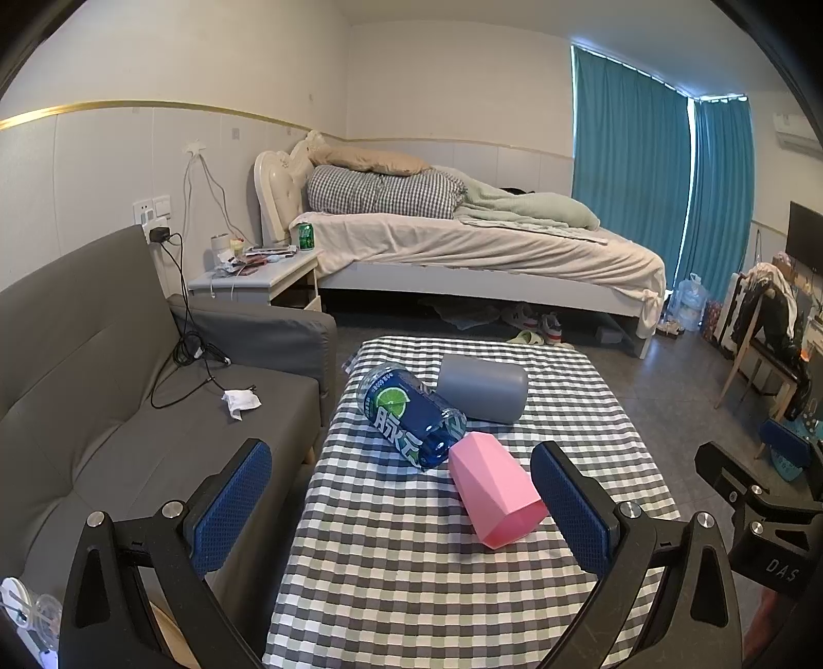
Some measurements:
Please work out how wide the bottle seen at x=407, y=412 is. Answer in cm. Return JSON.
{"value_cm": 6.5}
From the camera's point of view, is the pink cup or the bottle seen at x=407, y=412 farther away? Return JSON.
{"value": "bottle"}
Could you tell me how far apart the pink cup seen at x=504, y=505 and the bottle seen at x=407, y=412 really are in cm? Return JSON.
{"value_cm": 12.7}
